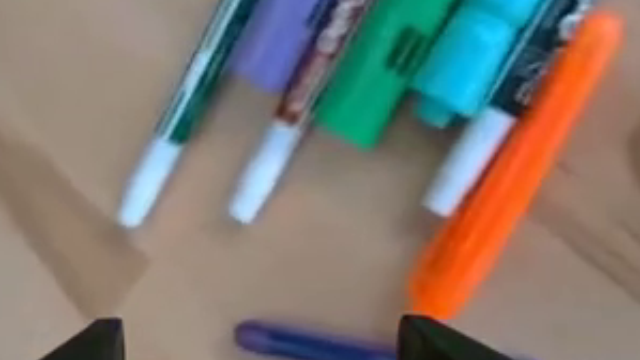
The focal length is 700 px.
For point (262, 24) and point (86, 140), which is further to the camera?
point (86, 140)

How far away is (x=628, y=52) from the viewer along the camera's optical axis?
7.47 inches

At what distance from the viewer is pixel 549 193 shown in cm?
19.4

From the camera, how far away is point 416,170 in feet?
0.659

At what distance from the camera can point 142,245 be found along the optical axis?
217mm

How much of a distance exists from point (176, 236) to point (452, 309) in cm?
8.5

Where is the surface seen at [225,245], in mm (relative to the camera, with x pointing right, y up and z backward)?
(-29, -20, -212)

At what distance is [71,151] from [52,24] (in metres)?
0.042

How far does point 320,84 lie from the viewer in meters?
0.196

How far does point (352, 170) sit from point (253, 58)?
0.042 m

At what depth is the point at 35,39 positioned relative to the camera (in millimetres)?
221

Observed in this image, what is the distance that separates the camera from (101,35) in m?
0.216

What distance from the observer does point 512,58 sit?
184mm

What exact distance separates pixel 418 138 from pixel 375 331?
56 millimetres

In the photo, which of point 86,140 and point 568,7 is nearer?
point 568,7

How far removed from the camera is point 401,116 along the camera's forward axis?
7.91 inches

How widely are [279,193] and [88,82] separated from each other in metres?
0.072

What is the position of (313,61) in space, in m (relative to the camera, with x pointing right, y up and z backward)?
(-0.003, 0.032, -0.194)

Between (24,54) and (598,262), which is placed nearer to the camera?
(598,262)

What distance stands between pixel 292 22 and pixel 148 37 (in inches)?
1.99

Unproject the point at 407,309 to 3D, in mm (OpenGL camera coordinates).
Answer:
(24, -37, -203)
